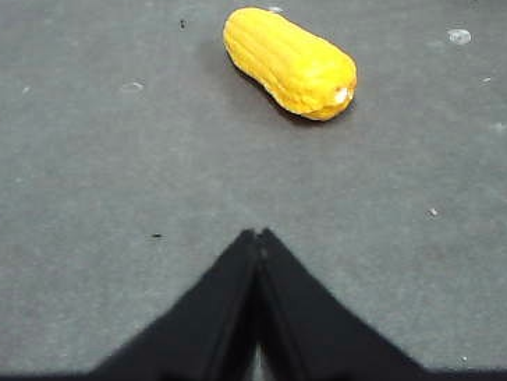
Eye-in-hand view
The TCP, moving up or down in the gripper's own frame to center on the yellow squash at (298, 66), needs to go 2.4 centimetres down.
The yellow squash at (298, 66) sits 24.3 centimetres from the gripper's fingertips.
